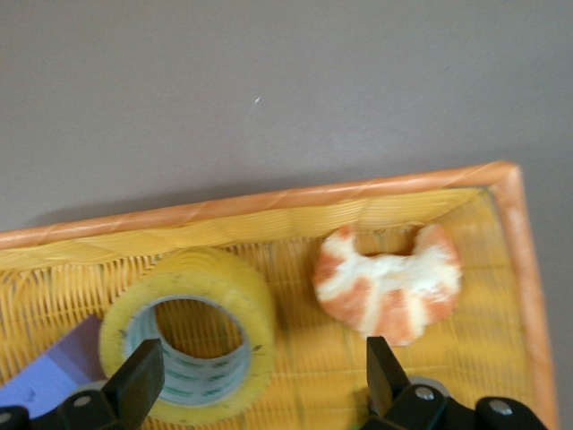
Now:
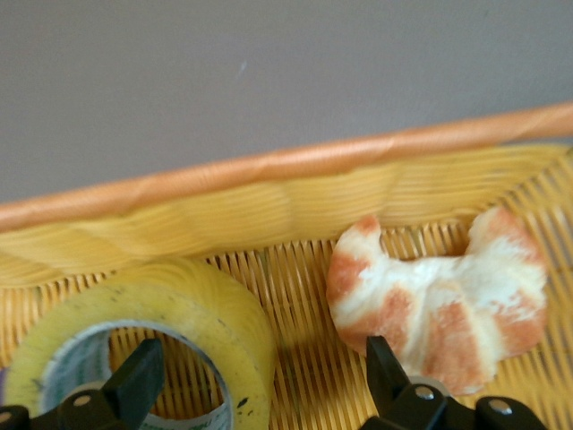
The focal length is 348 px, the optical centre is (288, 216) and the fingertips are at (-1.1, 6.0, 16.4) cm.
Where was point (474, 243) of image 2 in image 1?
[417, 247]
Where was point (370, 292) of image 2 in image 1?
[343, 279]
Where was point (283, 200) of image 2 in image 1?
[288, 216]
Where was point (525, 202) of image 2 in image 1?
[455, 219]
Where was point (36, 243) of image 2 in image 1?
[115, 240]
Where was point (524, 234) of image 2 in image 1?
[449, 244]
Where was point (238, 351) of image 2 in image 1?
[256, 316]
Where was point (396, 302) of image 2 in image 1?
[360, 286]
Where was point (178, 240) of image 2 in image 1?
[210, 237]
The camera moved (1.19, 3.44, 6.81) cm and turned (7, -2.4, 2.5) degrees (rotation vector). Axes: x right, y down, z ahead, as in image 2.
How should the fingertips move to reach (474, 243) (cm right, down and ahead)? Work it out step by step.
In image 1: (417, 247)
Lens distortion: small
With the camera's turn undone = (417, 247) rotated by (-7, 2.4, -2.5) degrees = (439, 285)
Disparity in y = 285 - 243 = 42 px
Pixels from centre = 285 - 216 = 69 px
Depth = (focal length · move down - pixels from centre · move ahead) / disparity = (348 · 3.44 - 69 · 6.81) / 42 = (1197.12 - 469.89) / 42 = 727.23 / 42 = 17.3 cm
Right of the camera = (x - centre x) · depth / focal length = (474 - 288) · 17.3 / 348 = 9.2 cm
Down from the camera = (y - centre y) · depth / focal length = (243 - 216) · 17.3 / 348 = 1.3 cm
From the fingertips = (right, down, depth) - fingertips = (9.2, 1.3, 17.3) - (-1.1, 6.0, 16.4) = (10.3, -4.7, 0.9) cm
Between the fingers? no
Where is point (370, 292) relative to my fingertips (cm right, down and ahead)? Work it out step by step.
In image 1: (343, 279)
Lens distortion: small
With the camera's turn undone = (343, 279) rotated by (-7, 2.4, -2.5) degrees = (364, 322)
Disparity in y = 322 - 292 = 30 px
Pixels from centre = 322 - 216 = 106 px
Depth = (focal length · move down - pixels from centre · move ahead) / disparity = (348 · 3.44 - 106 · 6.81) / 30 = (1197.12 - 721.86) / 30 = 475.26 / 30 = 15.8 cm
Right of the camera = (x - centre x) · depth / focal length = (370 - 288) · 15.8 / 348 = 3.7 cm
Down from the camera = (y - centre y) · depth / focal length = (292 - 216) · 15.8 / 348 = 3.5 cm
From the fingertips = (right, down, depth) - fingertips = (3.7, 3.5, 15.8) - (-1.1, 6.0, 16.4) = (4.8, -2.5, -0.6) cm
Between the fingers? no
